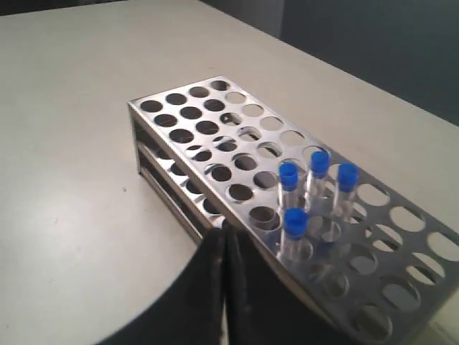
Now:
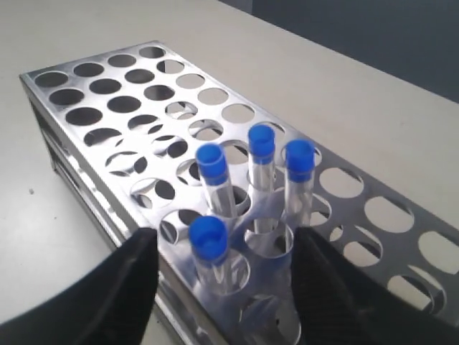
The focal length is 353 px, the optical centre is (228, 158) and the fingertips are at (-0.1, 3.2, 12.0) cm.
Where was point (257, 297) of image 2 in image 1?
[318, 265]
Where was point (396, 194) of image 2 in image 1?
[414, 205]
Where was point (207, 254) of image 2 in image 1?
[294, 231]
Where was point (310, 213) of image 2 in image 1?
[349, 216]
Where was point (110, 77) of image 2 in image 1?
[193, 106]
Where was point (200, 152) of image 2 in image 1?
[281, 168]
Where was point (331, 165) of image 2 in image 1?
[365, 181]
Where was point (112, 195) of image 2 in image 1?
[212, 194]
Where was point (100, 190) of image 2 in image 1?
[200, 190]
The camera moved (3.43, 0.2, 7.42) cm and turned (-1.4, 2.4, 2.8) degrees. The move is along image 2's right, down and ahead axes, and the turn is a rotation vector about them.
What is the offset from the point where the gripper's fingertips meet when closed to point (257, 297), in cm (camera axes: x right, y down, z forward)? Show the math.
Match in image 1: (318, 265)
Lens distortion: small
With the camera's turn undone = (318, 265) rotated by (1.4, -2.4, -2.8) degrees = (307, 251)
Shift in x = 307 - 257 = 50 px
Pixels from centre = 307 - 228 = 79 px
Depth = (focal length · move right - pixels from centre · move ahead) / shift = (353 · 3.43 - 79 · 7.42) / 50 = (1210.79 - 586.18) / 50 = 624.61 / 50 = 12.5 cm
Right of the camera = (x - centre x) · depth / focal length = (257 - 228) · 12.5 / 353 = 1.0 cm
Down from the camera = (y - centre y) · depth / focal length = (297 - 158) · 12.5 / 353 = 4.9 cm
Offset = (right, down, depth) - fingertips = (1.0, 4.9, 12.5) - (-0.1, 3.2, 12.0) = (1.1, 1.7, 0.5) cm
Between the fingers? maybe
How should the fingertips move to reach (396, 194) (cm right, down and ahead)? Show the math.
Match in image 1: (414, 205)
Lens distortion: small
With the camera's turn undone = (414, 205) rotated by (1.4, -2.4, -2.8) degrees = (397, 187)
Shift in y = 187 - 194 = -7 px, too small to triangulate
Depth ≈ 17.4 cm
Right of the camera = (x - centre x) · depth / focal length = (396 - 228) · 17.4 / 353 = 8.3 cm
Down from the camera = (y - centre y) · depth / focal length = (194 - 158) · 17.4 / 353 = 1.8 cm
Offset = (right, down, depth) - fingertips = (8.3, 1.8, 17.4) - (-0.1, 3.2, 12.0) = (8.4, -1.4, 5.4) cm
Between the fingers? no
